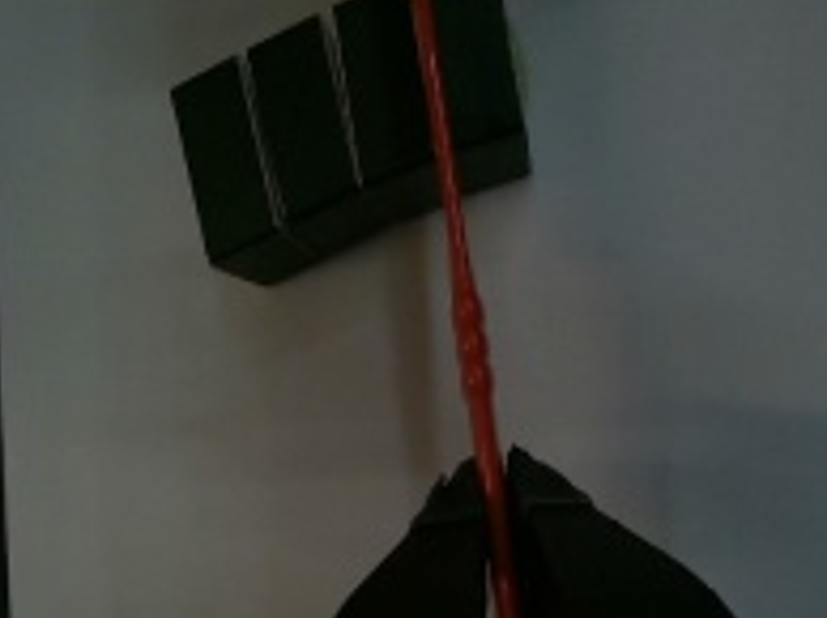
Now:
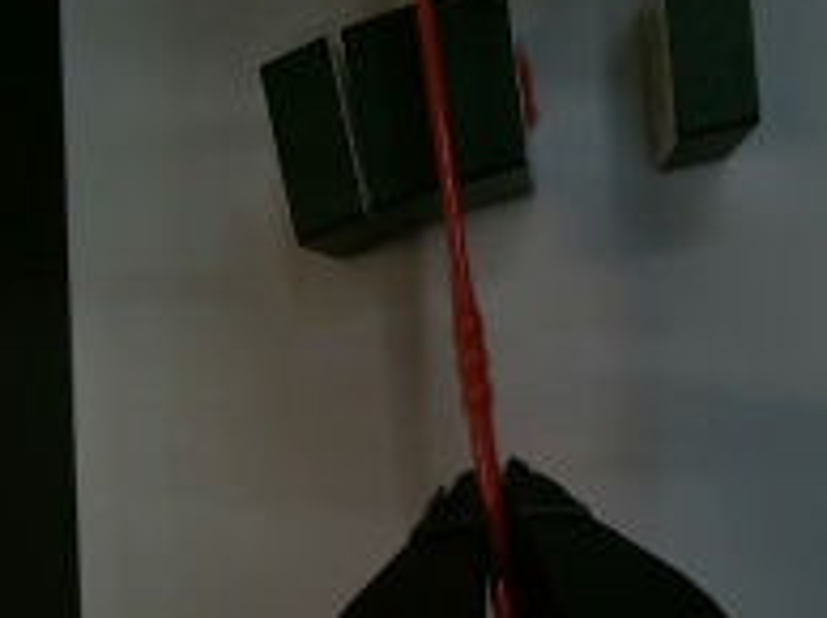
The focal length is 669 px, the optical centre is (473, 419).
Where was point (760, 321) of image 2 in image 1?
[693, 310]
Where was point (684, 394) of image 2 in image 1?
[620, 391]
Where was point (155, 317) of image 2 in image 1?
[83, 360]
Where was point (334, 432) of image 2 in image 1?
[267, 463]
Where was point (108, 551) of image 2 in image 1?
[39, 608]
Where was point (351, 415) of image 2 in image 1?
[284, 443]
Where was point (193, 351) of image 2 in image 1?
[122, 392]
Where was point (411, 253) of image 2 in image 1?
[338, 273]
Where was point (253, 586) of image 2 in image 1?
out of view
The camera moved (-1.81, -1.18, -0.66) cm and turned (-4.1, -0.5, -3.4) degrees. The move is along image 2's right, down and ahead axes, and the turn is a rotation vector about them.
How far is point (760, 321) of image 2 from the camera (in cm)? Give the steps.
Match in image 1: (693, 310)
Lens distortion: small, but non-square pixels can throw off triangulation
Depth by eye ≈ 19.7 cm
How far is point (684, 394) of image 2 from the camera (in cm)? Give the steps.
Match in image 1: (620, 391)
Lens distortion: small
Corrected for the turn = (620, 391) rotated by (4.1, 0.5, 3.4) degrees = (630, 352)
Shift in x = 630 - 684 = -54 px
Pixels from centre = 630 - 473 = 157 px
Depth = (focal length * move right - pixels from centre * move ahead) / shift = (669 * (-1.81) - 157 * (-0.66)) / (-54) = (-1210.89 - (-103.62)) / (-54) = -1107.27 / (-54) = 20.5 cm
